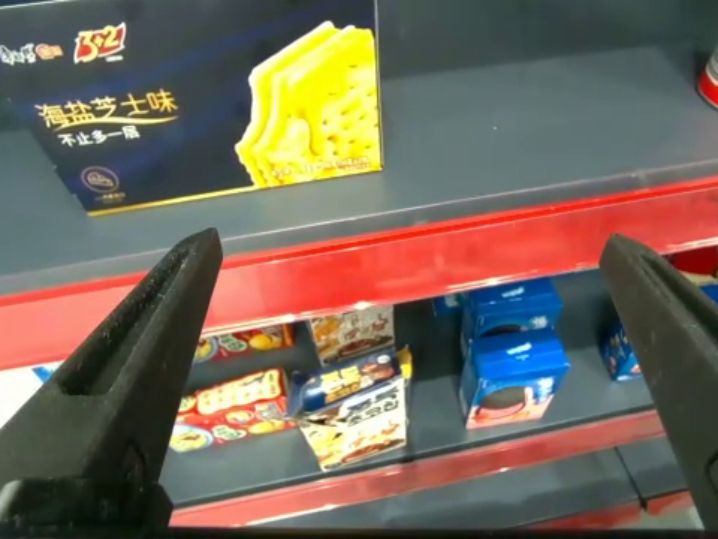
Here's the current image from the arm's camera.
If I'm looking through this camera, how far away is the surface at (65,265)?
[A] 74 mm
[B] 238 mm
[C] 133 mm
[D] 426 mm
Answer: B
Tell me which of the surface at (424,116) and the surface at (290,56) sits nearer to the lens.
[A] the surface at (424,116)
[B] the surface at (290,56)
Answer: B
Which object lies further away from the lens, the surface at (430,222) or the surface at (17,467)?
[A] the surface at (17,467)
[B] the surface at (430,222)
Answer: B
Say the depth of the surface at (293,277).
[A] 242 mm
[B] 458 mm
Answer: A
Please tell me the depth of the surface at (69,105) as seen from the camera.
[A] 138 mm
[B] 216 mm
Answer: B
